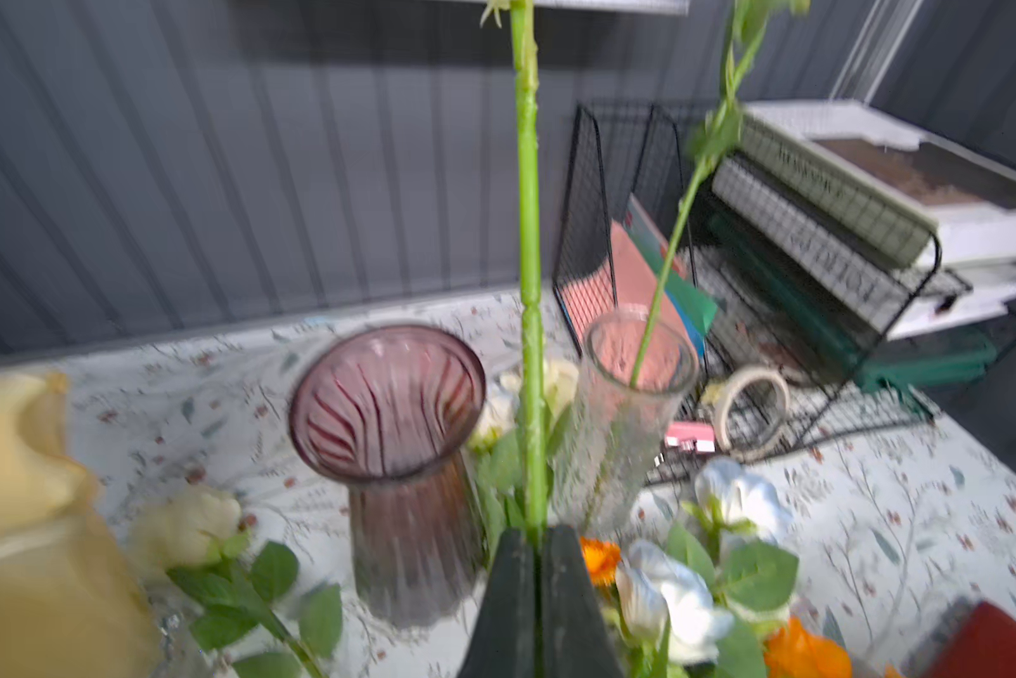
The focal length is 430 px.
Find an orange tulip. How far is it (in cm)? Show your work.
Location: (805, 660)
Opposite edges: (765, 652), (845, 652)
Apparent span = 845 - 765 = 80 px
Real span: about 5.3 cm
Depth = focal length * real span / apparent span = 430 * 5.3 / 80 = 28.5 cm
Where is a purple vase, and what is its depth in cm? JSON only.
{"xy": [386, 404], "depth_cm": 25.8}
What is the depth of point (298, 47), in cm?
40.8
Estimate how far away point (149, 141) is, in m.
0.420
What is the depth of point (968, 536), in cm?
41.0
